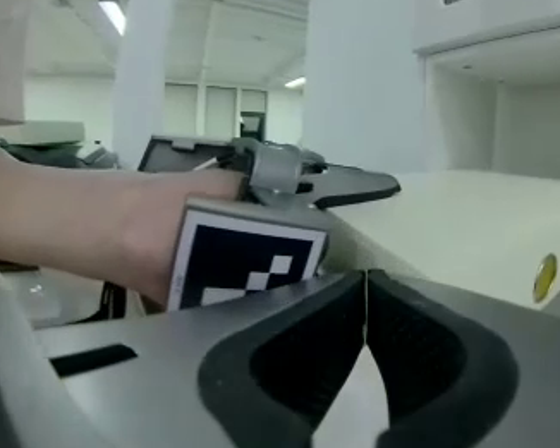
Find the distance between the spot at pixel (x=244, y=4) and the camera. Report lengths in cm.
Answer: 197 centimeters
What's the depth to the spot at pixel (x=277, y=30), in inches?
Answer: 99 inches
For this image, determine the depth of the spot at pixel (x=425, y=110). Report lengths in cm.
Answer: 31 centimeters
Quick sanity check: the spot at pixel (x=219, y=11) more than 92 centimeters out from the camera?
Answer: Yes
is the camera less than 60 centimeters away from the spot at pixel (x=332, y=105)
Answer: No
